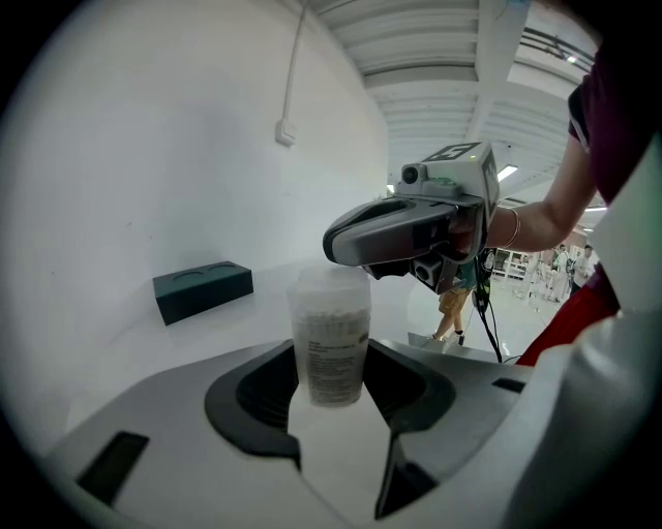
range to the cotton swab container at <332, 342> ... 2.9 inches.
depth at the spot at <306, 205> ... 29.7 inches.
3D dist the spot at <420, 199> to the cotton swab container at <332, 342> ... 5.7 inches.
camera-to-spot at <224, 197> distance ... 16.5 inches.
